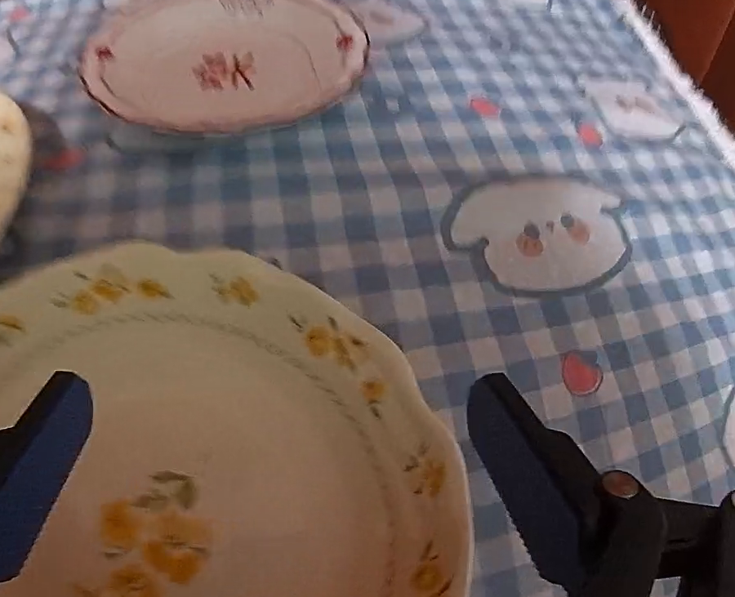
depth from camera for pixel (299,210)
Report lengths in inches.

~9.6 inches.

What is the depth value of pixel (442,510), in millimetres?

~151 millimetres.

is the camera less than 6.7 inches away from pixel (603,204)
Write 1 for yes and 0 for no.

0

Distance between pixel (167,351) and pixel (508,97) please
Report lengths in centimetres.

~27.4 centimetres.

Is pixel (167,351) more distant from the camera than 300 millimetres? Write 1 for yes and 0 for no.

0

